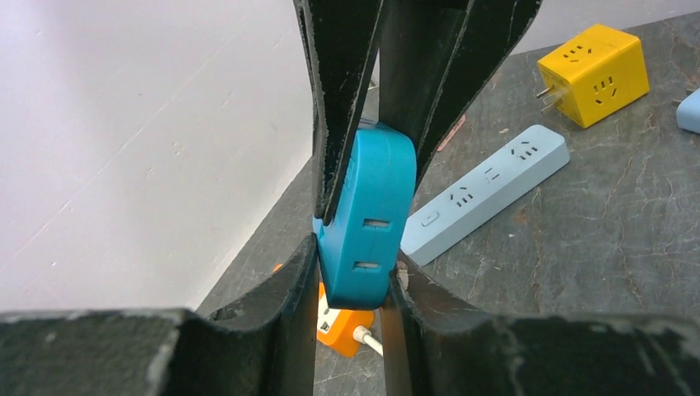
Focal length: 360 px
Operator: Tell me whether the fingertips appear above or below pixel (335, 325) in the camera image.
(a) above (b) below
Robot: (a) above
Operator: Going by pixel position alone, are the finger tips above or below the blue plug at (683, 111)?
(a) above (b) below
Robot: (b) below
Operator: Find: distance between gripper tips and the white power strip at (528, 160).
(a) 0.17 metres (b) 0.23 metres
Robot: (b) 0.23 metres
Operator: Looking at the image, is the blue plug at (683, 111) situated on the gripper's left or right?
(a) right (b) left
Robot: (a) right
